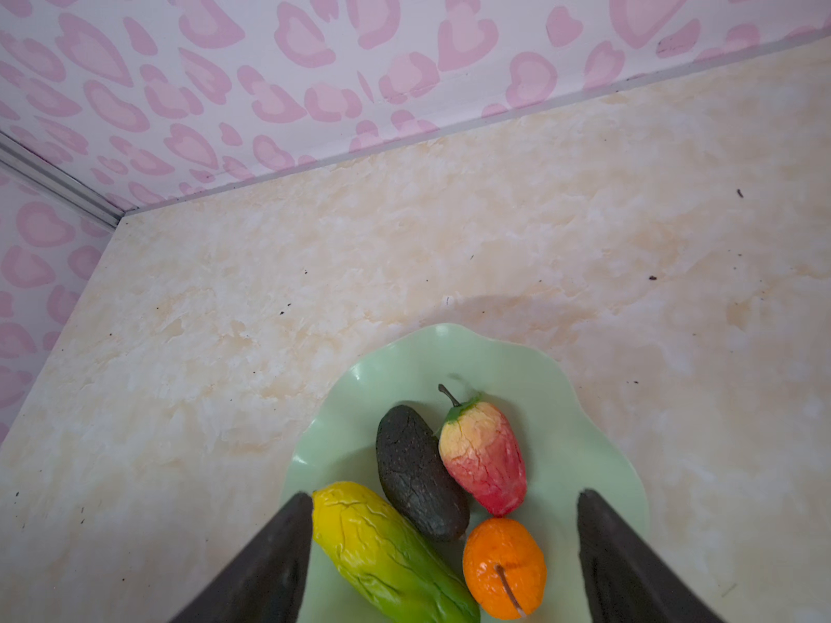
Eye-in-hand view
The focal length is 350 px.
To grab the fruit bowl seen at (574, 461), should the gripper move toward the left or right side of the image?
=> Right
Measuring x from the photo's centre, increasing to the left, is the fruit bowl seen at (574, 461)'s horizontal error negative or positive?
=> Negative
